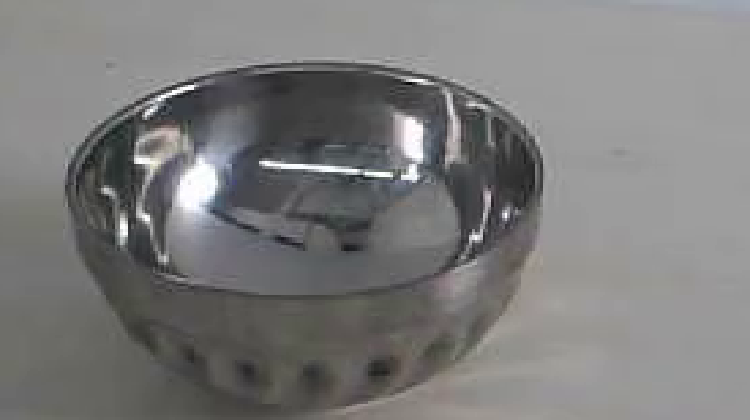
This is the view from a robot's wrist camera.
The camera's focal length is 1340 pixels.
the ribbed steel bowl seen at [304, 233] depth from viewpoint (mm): 429
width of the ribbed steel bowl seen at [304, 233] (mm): 126
